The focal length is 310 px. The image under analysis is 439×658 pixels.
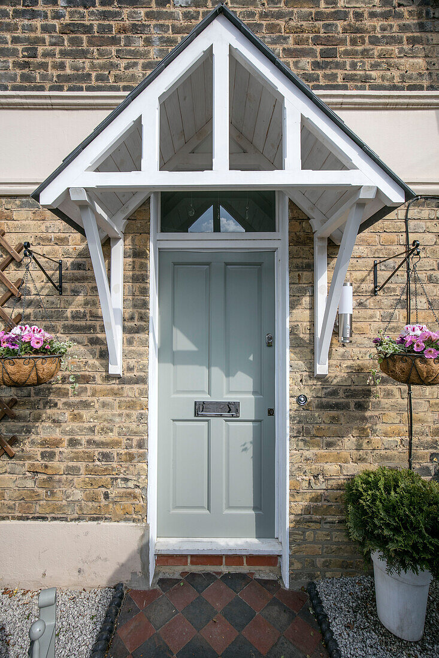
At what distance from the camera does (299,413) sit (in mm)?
2303

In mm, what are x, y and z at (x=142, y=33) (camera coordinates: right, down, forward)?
(-589, -2277, 2395)

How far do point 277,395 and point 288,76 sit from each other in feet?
6.66

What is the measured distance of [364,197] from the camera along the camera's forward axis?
66.5 inches

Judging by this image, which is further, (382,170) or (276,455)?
(276,455)

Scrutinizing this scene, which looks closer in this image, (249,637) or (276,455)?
(249,637)

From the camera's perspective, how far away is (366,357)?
2330 mm

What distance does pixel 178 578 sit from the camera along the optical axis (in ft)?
7.36

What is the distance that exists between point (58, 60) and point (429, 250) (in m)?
3.20

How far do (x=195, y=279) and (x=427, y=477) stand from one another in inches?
90.8

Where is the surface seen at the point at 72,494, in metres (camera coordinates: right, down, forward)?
(-1.08, 1.22, 2.30)

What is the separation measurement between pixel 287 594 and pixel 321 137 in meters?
2.93

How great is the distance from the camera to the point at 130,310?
234cm

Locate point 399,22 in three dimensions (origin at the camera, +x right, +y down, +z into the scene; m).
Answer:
(1.39, -2.36, 2.40)

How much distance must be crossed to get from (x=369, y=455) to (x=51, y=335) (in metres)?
2.47

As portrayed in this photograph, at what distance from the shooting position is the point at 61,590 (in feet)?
7.32

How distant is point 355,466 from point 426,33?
3333mm

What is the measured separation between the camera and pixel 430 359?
6.00 ft

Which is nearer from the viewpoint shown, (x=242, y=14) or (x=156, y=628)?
(x=156, y=628)

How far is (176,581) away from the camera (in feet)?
7.29

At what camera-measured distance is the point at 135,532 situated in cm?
222
